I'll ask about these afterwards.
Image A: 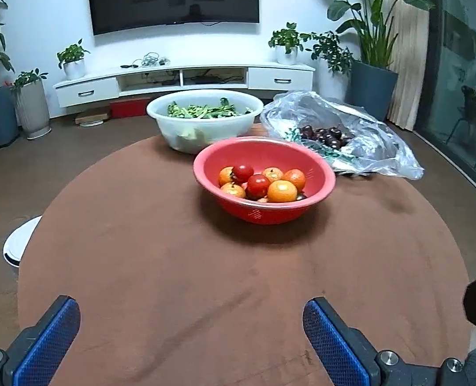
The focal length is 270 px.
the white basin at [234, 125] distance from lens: 476mm
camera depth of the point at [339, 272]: 296mm
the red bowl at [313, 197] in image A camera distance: 316mm
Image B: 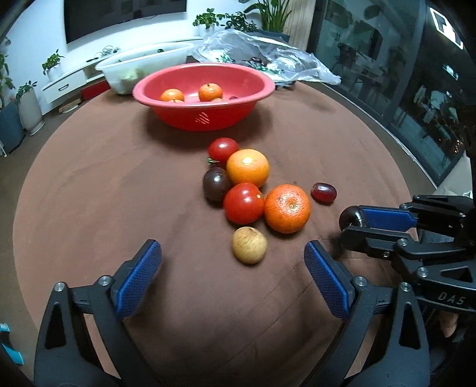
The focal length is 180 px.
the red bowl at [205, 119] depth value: 193mm
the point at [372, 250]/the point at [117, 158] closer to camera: the point at [372, 250]
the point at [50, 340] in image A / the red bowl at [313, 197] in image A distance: 297mm
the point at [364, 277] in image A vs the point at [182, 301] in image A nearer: the point at [182, 301] in image A
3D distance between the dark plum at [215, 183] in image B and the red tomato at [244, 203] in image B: 30mm
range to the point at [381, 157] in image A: 443mm
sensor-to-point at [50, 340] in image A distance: 65mm
